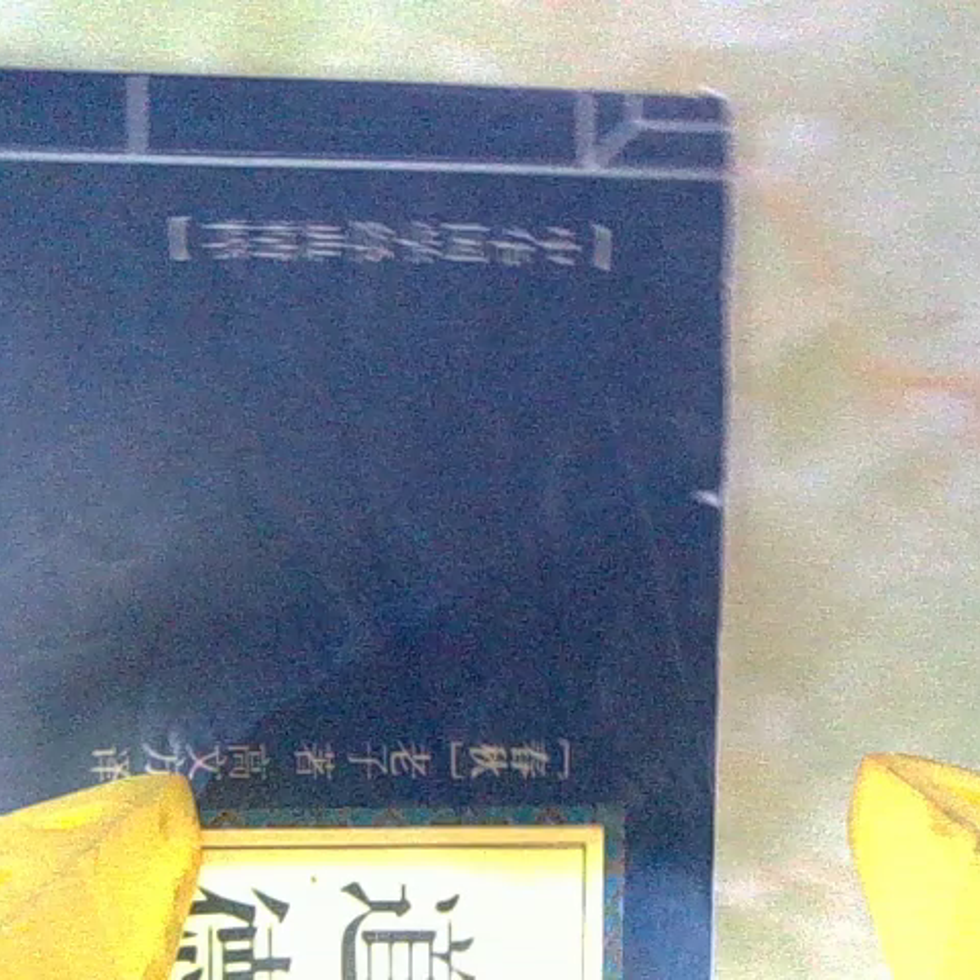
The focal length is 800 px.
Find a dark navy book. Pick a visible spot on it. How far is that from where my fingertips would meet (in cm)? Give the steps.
Where the fingertips would meet: at (522, 802), depth ≈ 9.3 cm
Dark navy book: at (288, 470), depth ≈ 9.7 cm
Forward = object depth − fingertip depth = 9.7 − 9.3 = 0.4 cm
Right of the fingertips ≈ -2.8 cm
Down from the fingertips ≈ -3.9 cm
Distance = √(forward² + right² + down²) = √(0.4² + (-2.8)² + (-3.9)²) = 4.8 cm
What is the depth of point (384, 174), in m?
0.094
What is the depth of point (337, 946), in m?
0.102
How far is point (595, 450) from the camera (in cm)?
10.0
